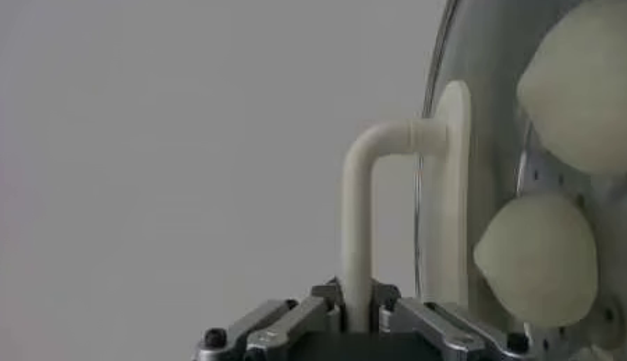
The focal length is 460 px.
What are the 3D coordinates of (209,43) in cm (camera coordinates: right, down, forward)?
(-11.3, -15.0, 50.7)

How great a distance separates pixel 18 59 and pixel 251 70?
248 millimetres

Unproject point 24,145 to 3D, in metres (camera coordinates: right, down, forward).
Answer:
(-0.308, -0.037, 0.501)

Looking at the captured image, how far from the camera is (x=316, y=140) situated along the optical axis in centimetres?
50.9

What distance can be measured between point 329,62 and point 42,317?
1.344 feet

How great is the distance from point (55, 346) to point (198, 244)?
0.182 meters

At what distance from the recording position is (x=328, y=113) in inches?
20.02

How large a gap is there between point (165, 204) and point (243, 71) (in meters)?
0.167

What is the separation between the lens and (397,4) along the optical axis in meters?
0.502

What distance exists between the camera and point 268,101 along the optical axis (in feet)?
1.666

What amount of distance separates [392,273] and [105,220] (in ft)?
1.050

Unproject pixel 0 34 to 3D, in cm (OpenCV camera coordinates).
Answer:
(-33.4, -15.6, 50.2)

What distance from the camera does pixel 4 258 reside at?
1.632 feet

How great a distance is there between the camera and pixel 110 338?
498 millimetres

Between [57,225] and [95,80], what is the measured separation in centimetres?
16.0

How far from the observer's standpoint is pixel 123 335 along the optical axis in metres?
0.498

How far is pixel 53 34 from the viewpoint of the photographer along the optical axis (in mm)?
503

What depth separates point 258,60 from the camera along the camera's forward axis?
0.507 meters
